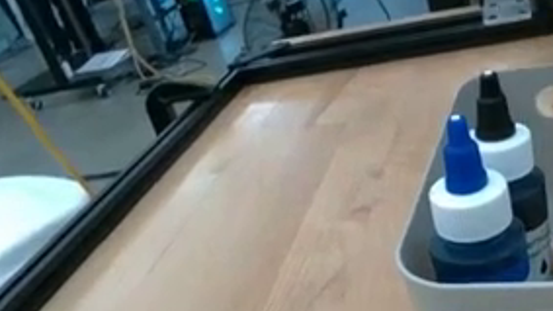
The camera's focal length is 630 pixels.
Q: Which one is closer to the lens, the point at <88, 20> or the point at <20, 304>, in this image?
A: the point at <20, 304>
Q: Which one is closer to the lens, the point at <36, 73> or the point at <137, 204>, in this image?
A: the point at <137, 204>
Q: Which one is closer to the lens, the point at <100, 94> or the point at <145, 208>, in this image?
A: the point at <145, 208>
